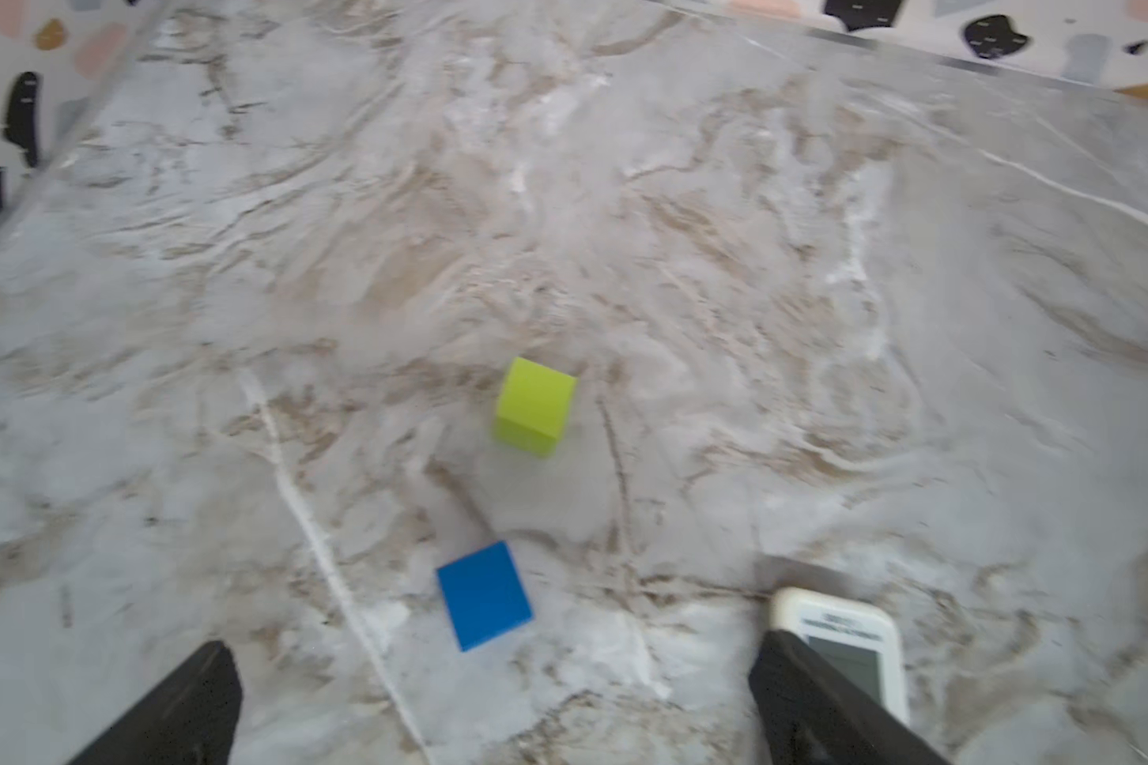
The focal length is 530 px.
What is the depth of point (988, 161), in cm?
35.0
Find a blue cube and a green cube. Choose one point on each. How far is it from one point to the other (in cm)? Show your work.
Blue cube: pixel (484, 597), depth ~ 20.4 cm
Green cube: pixel (535, 408), depth ~ 23.4 cm
Offset in the image plane ~ 6.9 cm
Depth offset = 23.4 - 20.4 = 3.0 cm
Total distance = sqrt(offset in the image plane**2 + depth offset**2) = sqrt(6.9**2 + 3.0**2) = 7.5 cm
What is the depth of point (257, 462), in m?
0.249
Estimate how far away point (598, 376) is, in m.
0.275
